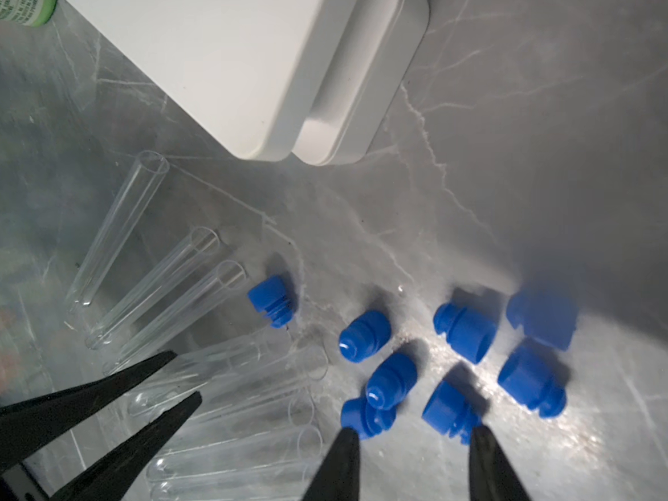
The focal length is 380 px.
[request] Between pixel (521, 390) and pixel (371, 413), which is further from where the shot was taken? Reply in plain English.
[reply] Pixel (371, 413) is the more distant one.
[request] Please give distance of pixel (315, 273) from pixel (521, 390). Reply in plain English.
[reply] Approximately 9.7 cm.
[request] Okay, pixel (48, 138) versus pixel (448, 479): which one's closer to the camera? Reply in plain English.
[reply] Pixel (448, 479) is nearer.
